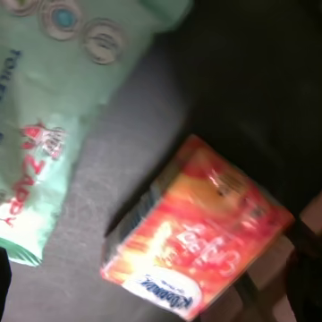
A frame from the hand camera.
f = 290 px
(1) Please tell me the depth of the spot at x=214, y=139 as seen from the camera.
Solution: 0.134 m
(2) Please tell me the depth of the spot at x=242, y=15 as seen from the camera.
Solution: 0.116 m
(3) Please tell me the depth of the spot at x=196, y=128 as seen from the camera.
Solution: 0.131 m
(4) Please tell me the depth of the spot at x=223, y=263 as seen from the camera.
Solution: 0.132 m
